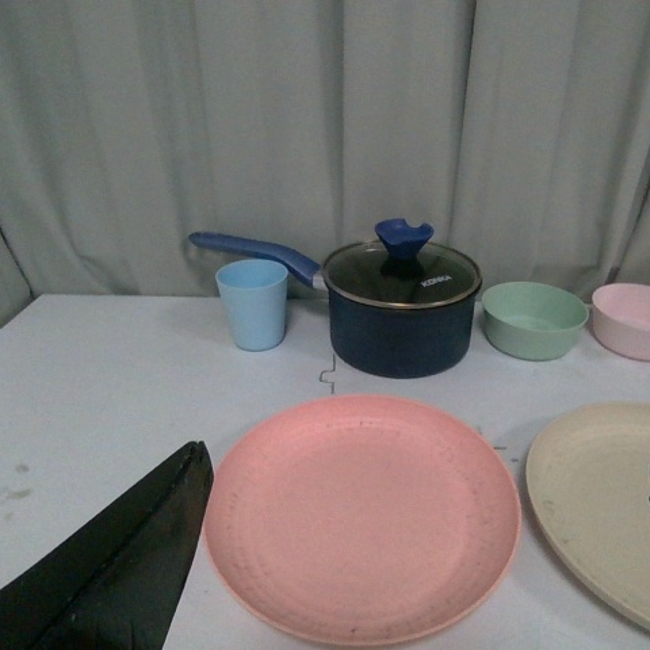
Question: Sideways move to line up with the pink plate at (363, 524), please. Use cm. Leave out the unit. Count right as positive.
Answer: -1.4

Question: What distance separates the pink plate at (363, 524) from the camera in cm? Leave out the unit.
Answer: 40.5

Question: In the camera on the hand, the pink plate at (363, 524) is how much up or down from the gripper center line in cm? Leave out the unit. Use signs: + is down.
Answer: +25.8

